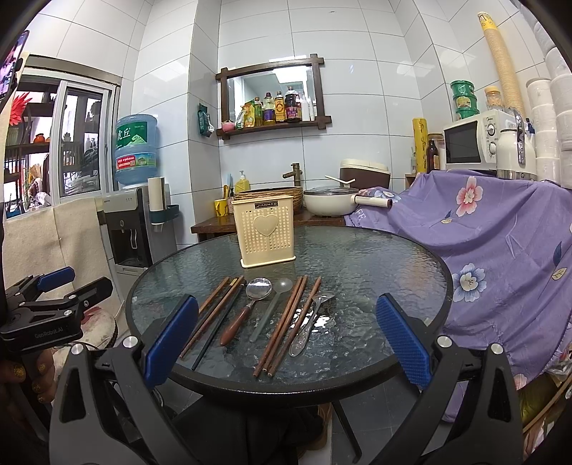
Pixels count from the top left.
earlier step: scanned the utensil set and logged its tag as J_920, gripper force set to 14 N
Query: Need the closer of the cream perforated holder at (265, 233) and the metal spoon at (309, 324) to the camera.
Result: the metal spoon
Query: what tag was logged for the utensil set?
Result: the utensil set's tag was logged as J_920.
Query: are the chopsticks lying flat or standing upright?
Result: lying flat
Query: I'd like the distance from the camera to the brown wooden handle at (247, 308).
Result: about 33.2 centimeters
Query: I want to know how far the spot at (274, 304) is from the camera.
Result: about 35.2 centimeters
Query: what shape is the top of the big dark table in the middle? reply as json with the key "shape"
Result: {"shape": "round"}
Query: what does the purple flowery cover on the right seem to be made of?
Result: fabric
